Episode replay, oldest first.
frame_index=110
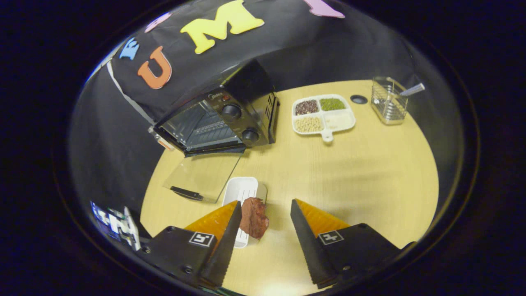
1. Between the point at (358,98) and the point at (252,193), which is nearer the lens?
Of the point at (252,193) and the point at (358,98), the lower depth value goes to the point at (252,193).
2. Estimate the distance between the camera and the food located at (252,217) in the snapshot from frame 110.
From where the picture was taken, the food located at (252,217) in the snapshot from frame 110 is about 15.9 cm away.
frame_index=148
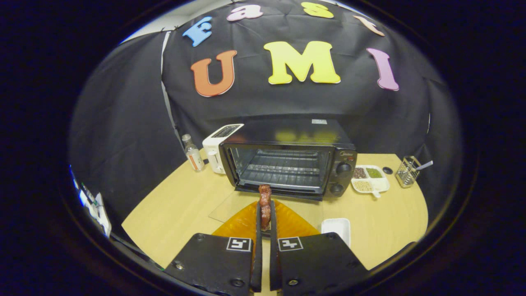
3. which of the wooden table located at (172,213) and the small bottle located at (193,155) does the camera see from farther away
Checking the wooden table located at (172,213) against the small bottle located at (193,155), the farther from the camera turns out to be the small bottle.
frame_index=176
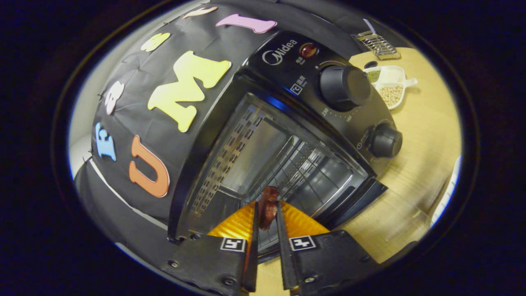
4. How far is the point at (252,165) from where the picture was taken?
Measured from the camera, the point at (252,165) is 36.0 cm away.
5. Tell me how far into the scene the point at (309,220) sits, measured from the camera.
From the lens, the point at (309,220) is about 8.8 cm away.
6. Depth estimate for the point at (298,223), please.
The camera is separated from the point at (298,223) by 8.5 cm.
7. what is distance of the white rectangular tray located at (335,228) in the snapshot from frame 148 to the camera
Seen from the camera, the white rectangular tray located at (335,228) in the snapshot from frame 148 lies at a depth of 21.9 cm.
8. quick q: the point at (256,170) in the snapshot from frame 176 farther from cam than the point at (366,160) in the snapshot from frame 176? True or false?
True.
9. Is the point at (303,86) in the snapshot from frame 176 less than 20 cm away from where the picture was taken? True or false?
True.
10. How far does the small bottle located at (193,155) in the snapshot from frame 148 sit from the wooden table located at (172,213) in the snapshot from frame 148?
The distance separating the wooden table located at (172,213) in the snapshot from frame 148 and the small bottle located at (193,155) in the snapshot from frame 148 is roughly 30.7 cm.
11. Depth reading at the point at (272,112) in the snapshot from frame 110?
Relative to the camera, the point at (272,112) in the snapshot from frame 110 sits at a depth of 35.1 cm.
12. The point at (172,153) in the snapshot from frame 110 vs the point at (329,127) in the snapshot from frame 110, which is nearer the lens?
Between the point at (172,153) in the snapshot from frame 110 and the point at (329,127) in the snapshot from frame 110, the lens is nearest to the point at (329,127) in the snapshot from frame 110.
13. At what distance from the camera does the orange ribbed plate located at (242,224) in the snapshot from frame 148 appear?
The depth of the orange ribbed plate located at (242,224) in the snapshot from frame 148 is 9.2 cm.
